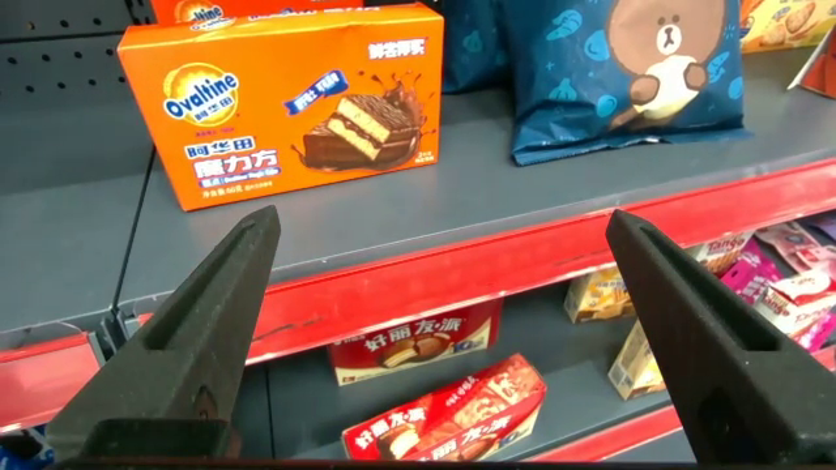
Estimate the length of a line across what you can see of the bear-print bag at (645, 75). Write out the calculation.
Real size ≈ 16.6 cm
Edges: (515, 82), (740, 71)
Apparent size = √((740 − 515)² + (82 − 71)²) = 225 px
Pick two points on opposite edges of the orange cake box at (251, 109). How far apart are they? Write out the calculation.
Real size ≈ 17.7 cm
Edges: (146, 119), (438, 93)
Apparent size = √((438 − 146)² + (119 − 93)²) = 293 px
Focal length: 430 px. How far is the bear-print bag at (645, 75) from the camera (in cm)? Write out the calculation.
Depth = focal length × real size / apparent size = 430 × 16.6 / 225 = 31.7 cm
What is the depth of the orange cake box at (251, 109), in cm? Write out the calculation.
Depth = focal length × real size / apparent size = 430 × 17.7 / 293 = 26.0 cm
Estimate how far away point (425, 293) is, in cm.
26.0
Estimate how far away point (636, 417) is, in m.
0.608
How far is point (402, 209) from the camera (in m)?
0.282
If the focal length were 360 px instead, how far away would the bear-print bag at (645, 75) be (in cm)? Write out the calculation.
Depth = focal length × real size / apparent size = 360 × 16.6 / 225 = 26.6 cm
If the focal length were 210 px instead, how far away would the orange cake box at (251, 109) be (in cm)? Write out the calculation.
Depth = focal length × real size / apparent size = 210 × 17.7 / 293 = 12.7 cm
